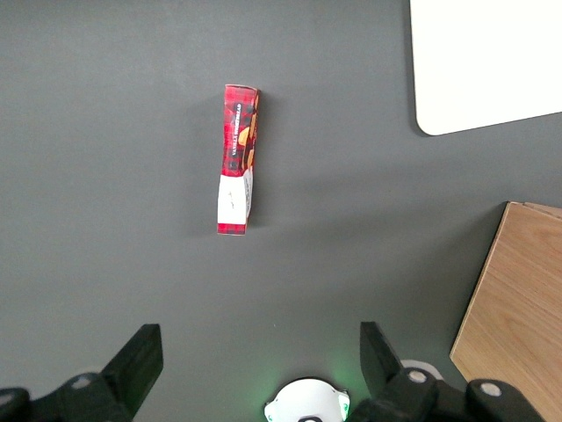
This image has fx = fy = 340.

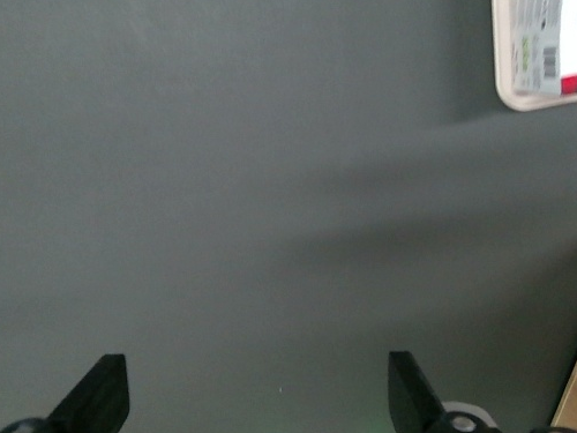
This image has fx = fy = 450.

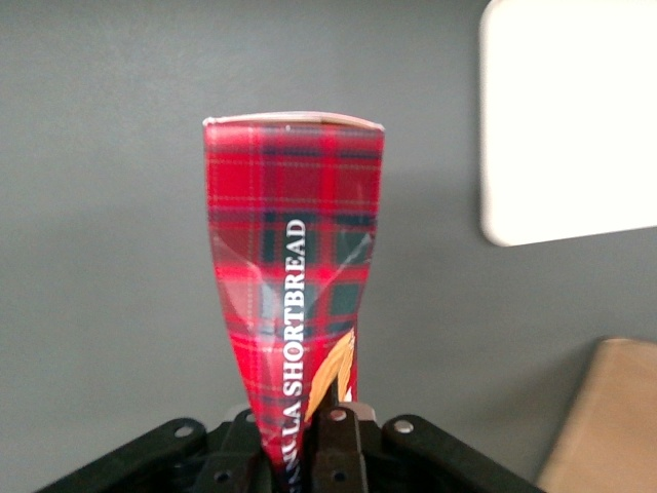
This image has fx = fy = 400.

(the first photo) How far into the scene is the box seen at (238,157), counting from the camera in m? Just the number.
0.469
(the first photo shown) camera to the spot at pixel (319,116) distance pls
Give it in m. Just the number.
0.558
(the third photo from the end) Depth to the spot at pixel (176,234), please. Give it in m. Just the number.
0.611
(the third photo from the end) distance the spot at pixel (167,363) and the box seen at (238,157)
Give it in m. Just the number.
0.483
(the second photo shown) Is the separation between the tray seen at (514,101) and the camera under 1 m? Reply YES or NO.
YES.
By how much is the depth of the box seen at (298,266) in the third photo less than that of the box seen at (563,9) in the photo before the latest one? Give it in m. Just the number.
0.313
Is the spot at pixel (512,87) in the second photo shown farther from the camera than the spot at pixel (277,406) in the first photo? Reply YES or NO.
NO.
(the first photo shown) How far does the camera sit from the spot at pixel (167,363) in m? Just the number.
0.700
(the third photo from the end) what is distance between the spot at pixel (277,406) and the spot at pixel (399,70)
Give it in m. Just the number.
0.687
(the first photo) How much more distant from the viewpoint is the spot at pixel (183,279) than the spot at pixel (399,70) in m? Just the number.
0.098
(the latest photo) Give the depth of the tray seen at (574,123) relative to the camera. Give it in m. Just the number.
0.429
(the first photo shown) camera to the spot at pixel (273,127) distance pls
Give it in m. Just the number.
0.560
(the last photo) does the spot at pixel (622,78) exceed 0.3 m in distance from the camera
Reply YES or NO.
YES.
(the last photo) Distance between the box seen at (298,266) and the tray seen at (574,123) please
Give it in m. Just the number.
0.461
